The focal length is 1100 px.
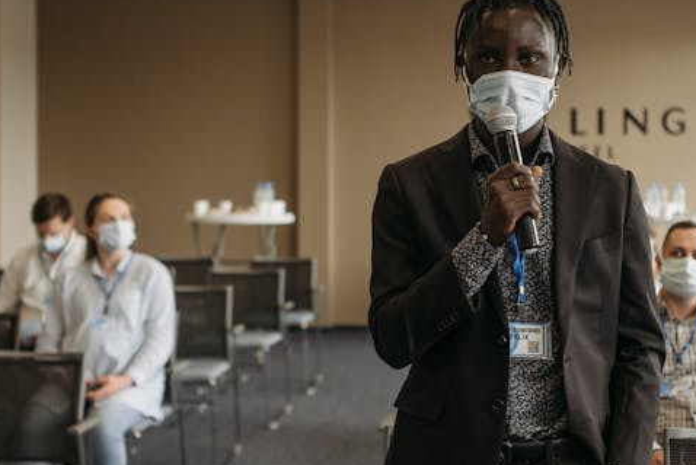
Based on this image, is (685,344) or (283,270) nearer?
(685,344)

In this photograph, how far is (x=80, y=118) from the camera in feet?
38.6

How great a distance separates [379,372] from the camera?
8.97 meters

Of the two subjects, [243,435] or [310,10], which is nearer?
[243,435]

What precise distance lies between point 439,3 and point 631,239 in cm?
1025

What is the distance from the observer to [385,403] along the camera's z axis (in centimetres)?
763

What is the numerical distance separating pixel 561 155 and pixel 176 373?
3.60 m

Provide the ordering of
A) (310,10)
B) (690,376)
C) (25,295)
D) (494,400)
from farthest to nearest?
(310,10) → (25,295) → (690,376) → (494,400)

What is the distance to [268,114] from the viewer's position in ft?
38.5

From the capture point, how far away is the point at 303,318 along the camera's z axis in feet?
25.6

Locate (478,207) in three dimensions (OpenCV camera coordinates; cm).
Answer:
(18, -3, 156)

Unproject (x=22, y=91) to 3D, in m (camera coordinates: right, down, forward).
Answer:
(-3.41, -1.48, 11.41)

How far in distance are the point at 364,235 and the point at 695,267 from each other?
818cm

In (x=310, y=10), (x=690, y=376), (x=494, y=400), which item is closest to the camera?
(x=494, y=400)

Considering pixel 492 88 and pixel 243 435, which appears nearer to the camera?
pixel 492 88

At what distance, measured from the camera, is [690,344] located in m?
3.61

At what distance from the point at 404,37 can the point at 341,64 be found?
0.71m

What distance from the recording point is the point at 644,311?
1605 mm

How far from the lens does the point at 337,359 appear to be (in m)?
9.71

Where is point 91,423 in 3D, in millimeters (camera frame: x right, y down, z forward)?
(-877, 651, 3695)

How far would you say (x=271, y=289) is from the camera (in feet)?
22.9

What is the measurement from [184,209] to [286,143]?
1.30 metres

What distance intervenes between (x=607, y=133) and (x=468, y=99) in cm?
1023
